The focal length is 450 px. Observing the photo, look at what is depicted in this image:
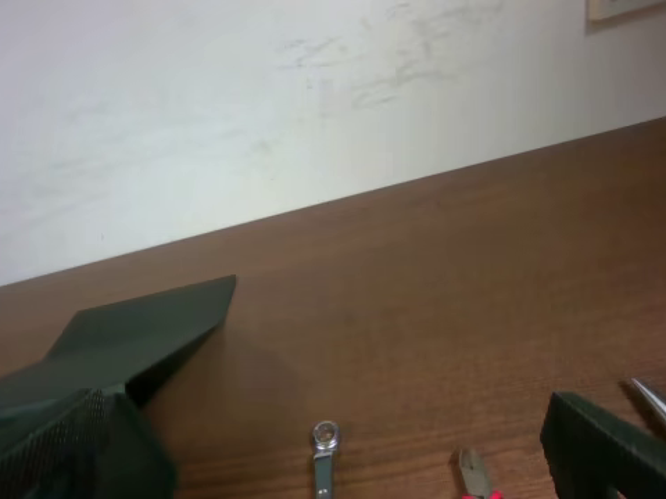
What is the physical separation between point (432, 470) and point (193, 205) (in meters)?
0.492

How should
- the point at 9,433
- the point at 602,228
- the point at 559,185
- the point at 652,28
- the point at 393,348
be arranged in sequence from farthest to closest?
the point at 652,28, the point at 559,185, the point at 602,228, the point at 393,348, the point at 9,433

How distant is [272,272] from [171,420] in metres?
0.200

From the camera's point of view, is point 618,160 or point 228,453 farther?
point 618,160

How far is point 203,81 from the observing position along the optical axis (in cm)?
55.5

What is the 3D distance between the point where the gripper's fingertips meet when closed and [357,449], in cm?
21.0

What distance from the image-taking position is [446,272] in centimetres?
42.2

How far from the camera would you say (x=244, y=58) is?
546 millimetres

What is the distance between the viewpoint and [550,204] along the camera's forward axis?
0.483 m

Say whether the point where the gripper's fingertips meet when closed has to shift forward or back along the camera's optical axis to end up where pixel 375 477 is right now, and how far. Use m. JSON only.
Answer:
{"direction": "forward", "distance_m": 0.169}

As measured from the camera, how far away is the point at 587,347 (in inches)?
12.07

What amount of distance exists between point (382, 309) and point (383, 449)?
0.139 metres

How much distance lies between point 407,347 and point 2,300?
1.970ft

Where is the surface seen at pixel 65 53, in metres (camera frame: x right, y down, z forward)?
(-0.321, -0.236, 0.530)

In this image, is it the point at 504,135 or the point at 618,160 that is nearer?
the point at 618,160

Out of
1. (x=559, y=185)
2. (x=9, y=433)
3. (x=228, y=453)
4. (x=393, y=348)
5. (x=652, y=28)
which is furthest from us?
(x=652, y=28)

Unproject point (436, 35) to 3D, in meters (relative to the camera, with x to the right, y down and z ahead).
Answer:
(0.126, -0.261, 0.546)

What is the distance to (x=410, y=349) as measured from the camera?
34.7 centimetres

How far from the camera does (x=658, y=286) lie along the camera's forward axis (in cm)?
33.9

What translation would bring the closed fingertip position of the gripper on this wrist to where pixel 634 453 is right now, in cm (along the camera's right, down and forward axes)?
(4.8, -0.3, -2.6)

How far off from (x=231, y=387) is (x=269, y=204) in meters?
0.331

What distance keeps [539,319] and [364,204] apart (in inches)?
11.95

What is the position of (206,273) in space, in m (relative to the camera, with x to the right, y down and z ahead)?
(-0.153, 0.029, 0.540)

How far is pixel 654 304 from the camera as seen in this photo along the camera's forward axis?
12.80 inches

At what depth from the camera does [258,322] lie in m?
0.427

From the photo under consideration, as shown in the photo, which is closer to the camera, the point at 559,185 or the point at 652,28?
the point at 559,185

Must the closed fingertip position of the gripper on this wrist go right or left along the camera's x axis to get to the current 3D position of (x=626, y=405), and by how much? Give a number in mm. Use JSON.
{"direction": "right", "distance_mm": 173}
